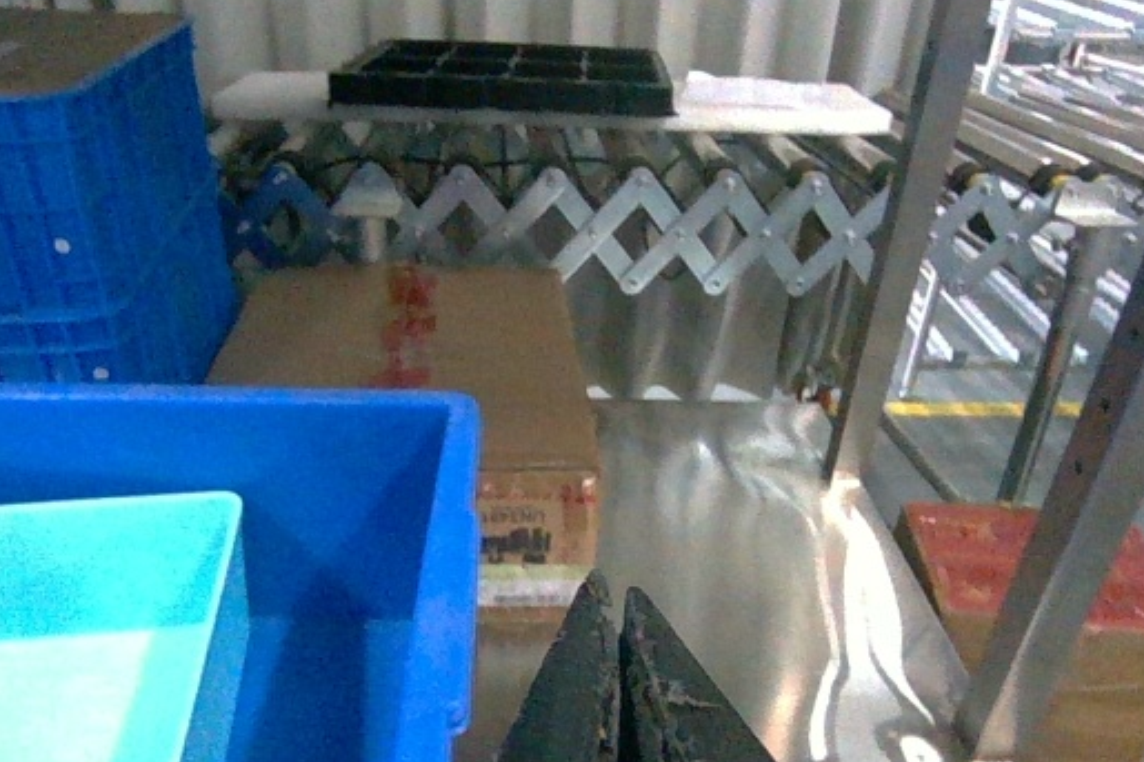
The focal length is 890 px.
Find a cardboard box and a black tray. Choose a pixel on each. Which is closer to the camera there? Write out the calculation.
Cardboard box: at (1140, 652), depth ≈ 98.0 cm
Black tray: at (587, 85), depth ≈ 124.4 cm
Comparison: 98.0 < 124.4
Closer to the camera: cardboard box
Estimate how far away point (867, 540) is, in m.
0.986
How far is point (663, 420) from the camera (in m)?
1.209
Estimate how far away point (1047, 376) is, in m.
1.259
